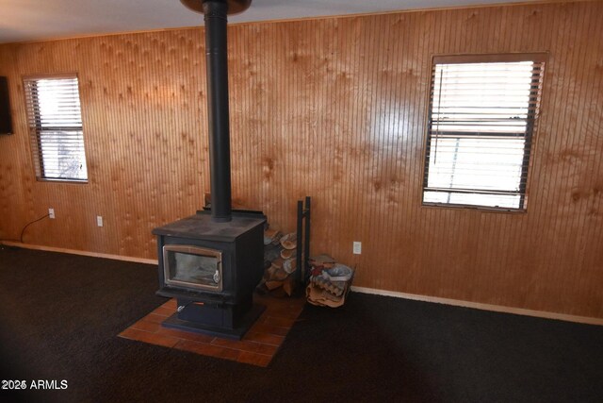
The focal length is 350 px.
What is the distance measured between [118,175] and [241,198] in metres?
1.40

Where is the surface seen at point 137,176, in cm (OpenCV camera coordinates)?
(-167, -25, 355)

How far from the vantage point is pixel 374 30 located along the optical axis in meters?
2.72

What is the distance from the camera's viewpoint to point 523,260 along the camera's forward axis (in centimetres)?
270

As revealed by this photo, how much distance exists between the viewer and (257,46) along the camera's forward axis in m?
2.98

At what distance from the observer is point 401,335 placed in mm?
2410

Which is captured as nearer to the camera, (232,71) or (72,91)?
(232,71)

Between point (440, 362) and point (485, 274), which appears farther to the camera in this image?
point (485, 274)

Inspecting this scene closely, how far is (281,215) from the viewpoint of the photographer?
3199mm

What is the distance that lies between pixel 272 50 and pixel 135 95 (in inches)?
57.5

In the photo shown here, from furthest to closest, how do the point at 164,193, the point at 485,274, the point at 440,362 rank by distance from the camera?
1. the point at 164,193
2. the point at 485,274
3. the point at 440,362

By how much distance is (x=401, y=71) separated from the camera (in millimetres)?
2713

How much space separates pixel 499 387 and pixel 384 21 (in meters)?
2.56

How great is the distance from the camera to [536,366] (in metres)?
2.11

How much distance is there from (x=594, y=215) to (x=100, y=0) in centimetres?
386

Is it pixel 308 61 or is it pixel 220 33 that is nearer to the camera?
pixel 220 33

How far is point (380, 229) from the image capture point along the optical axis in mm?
2971

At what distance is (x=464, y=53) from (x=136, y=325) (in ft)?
10.1

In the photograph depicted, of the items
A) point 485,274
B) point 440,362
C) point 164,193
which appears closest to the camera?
point 440,362

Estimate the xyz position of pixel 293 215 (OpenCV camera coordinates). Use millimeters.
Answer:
(-72, 128, 3166)

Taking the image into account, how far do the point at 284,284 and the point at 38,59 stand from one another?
11.2ft

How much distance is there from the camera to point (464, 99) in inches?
104

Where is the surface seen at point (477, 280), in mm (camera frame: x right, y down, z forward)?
(1411, 635, 2809)
